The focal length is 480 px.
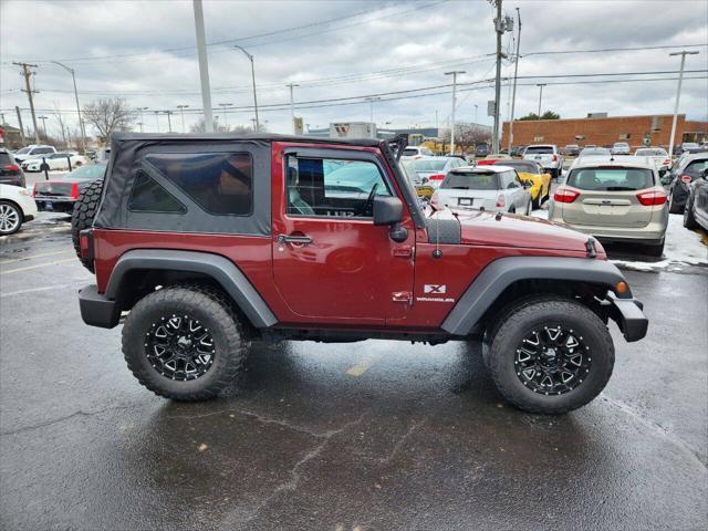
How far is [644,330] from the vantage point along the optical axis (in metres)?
3.27

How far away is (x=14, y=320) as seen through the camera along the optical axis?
5410 mm

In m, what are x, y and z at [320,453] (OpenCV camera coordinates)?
(-0.21, 1.18, 3.00)

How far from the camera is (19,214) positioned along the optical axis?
35.8 ft

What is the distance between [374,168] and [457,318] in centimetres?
120

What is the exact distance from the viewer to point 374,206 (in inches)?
123

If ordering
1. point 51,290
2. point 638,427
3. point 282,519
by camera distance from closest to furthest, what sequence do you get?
point 282,519, point 638,427, point 51,290

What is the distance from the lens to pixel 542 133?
68.9 m

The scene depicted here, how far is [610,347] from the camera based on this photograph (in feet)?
10.8

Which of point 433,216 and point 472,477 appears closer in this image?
point 472,477

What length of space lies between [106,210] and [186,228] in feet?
1.99

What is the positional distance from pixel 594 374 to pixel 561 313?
0.48m

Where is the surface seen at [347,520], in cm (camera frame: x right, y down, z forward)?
(-3, 131, 246)

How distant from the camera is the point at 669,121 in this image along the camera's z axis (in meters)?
64.4

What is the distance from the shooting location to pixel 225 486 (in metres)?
2.71

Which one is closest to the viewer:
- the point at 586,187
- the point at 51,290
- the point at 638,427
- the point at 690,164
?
the point at 638,427

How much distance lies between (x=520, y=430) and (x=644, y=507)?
2.70 ft

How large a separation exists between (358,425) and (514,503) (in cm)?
112

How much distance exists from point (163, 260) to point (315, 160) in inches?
50.2

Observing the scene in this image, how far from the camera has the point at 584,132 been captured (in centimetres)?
6694

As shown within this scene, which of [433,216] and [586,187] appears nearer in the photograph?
[433,216]

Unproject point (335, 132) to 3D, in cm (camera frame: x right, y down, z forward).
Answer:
(-55, -400, 1434)
